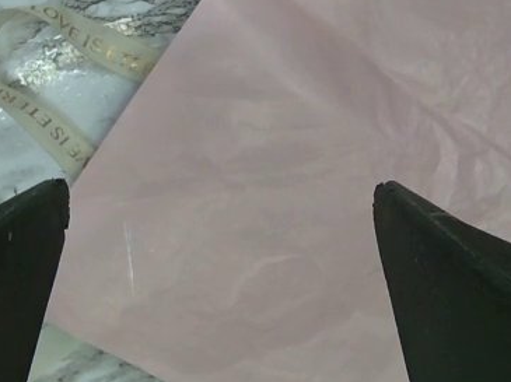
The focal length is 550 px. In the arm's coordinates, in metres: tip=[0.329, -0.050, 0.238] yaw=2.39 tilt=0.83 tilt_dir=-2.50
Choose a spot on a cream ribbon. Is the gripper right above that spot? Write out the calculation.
Cream ribbon: at (121, 53)
Going straight down, the gripper lands at: (172, 133)
Error right in the image ≈ -0.032 m
Error up in the image ≈ 0.051 m
Image right, in the arm's axes = (cos(yaw), sin(yaw)) = (cos(2.39), sin(2.39)) = (-0.731, 0.683)
Image up, in the arm's axes = (-sin(yaw), cos(yaw)) = (-0.683, -0.731)
Move = error right × image right + error up × image up = -0.032 × (-0.731, 0.683) + 0.051 × (-0.683, -0.731) = (-0.011, -0.059) m
Target = tip + move = (0.329, -0.050) + (-0.011, -0.059) = (0.318, -0.109) m
Length of the move = √((-0.011)² + (-0.059)²) = 0.060 m
Lined up (within 0.02 m)? 0.060 ≥ 0.02, so no
